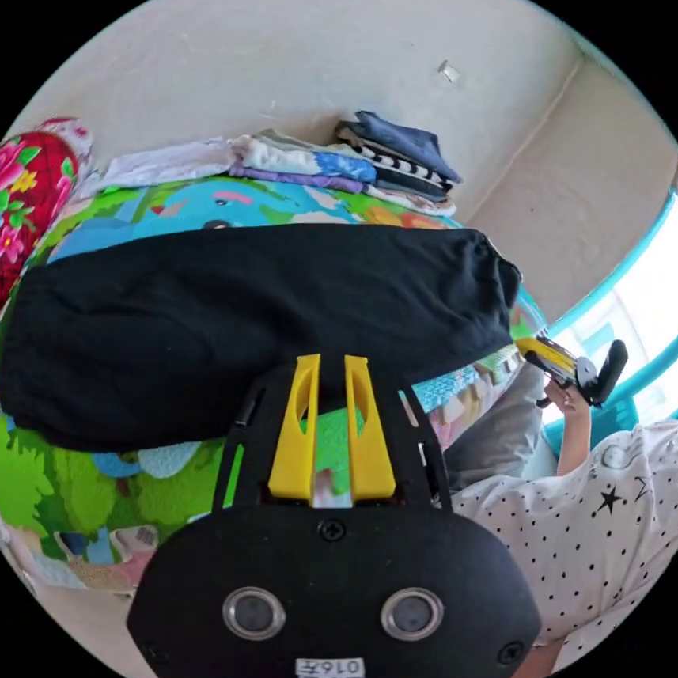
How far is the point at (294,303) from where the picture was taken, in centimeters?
Seen from the camera, the point at (294,303) lies at a depth of 23.5 cm.
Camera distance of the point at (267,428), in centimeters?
The depth of the point at (267,428) is 7.6 cm.
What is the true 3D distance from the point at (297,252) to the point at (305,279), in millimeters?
The point at (305,279) lies at a distance from the point at (297,252) of about 52 mm.
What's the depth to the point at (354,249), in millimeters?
From where the picture was taken, the point at (354,249) is about 338 mm away.
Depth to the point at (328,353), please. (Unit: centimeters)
From the lens, the point at (328,353) is about 21.7 cm away.
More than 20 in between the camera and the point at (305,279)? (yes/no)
no
